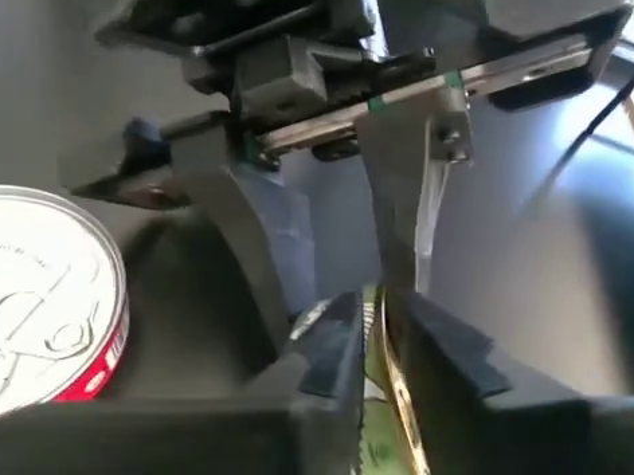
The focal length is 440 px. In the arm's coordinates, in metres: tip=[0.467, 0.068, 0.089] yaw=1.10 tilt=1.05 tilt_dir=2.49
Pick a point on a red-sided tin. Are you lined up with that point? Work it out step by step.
Red-sided tin: pixel (18, 318)
Going straight down, the gripper lands at: (385, 310)
Offset right in the picture ≈ -0.100 m
Offset up in the picture ≈ 0.011 m
Picture right, in the arm's axes = (cos(yaw), sin(yaw)) = (cos(1.10), sin(1.10)) = (0.454, 0.891)
Picture up, in the arm's axes = (-sin(yaw), cos(yaw)) = (-0.891, 0.454)
Move = offset right * picture right + offset up * picture up = -0.100 * (0.454, 0.891) + 0.011 * (-0.891, 0.454) = (-0.055, -0.084) m
Target = tip + move = (0.467, 0.068) + (-0.055, -0.084) = (0.412, -0.016) m
Distance to move = sqrt((-0.055)^2 + (-0.084)^2) = 0.100 m
Lined up (within 0.02 m)? 0.100 >= 0.02, so no
